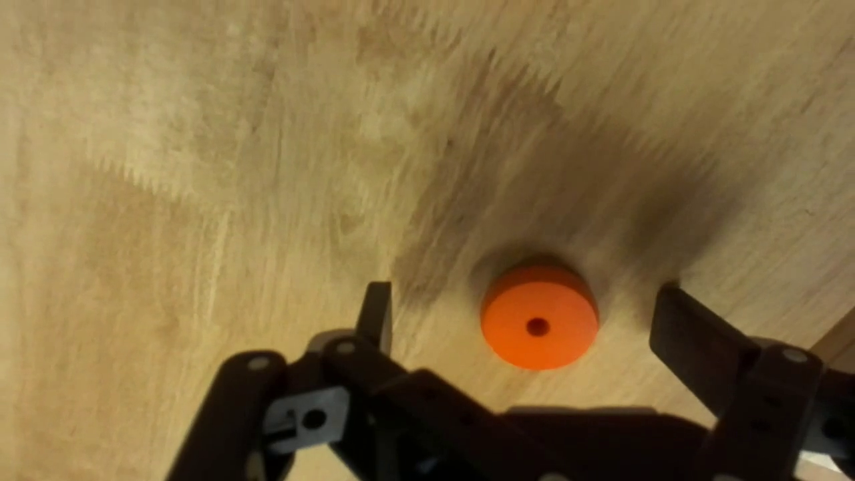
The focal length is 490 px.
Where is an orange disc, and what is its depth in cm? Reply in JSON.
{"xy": [520, 331], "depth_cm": 15.6}
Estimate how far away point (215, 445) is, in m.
0.084
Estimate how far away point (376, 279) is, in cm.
16.7
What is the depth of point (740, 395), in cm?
9.2
